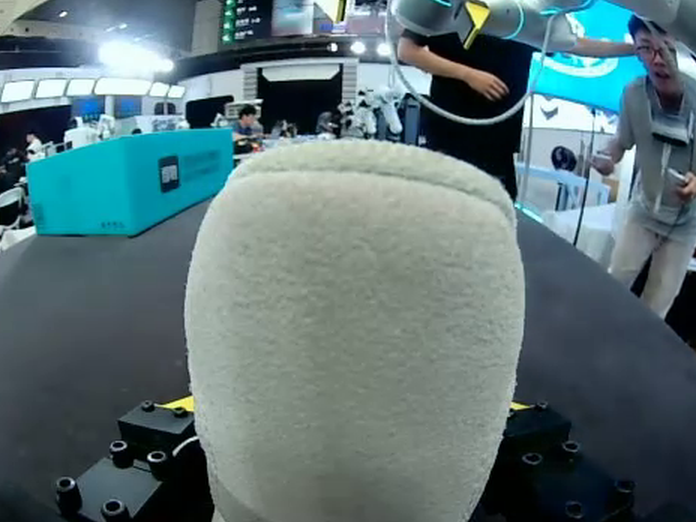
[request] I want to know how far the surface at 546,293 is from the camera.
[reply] approximately 26.6 centimeters
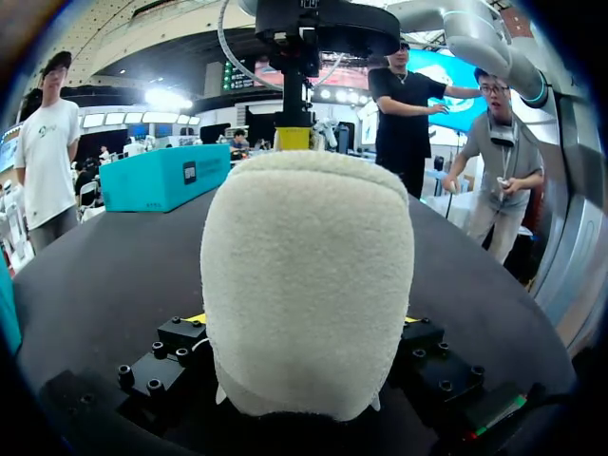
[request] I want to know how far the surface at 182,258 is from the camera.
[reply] approximately 21.6 centimeters
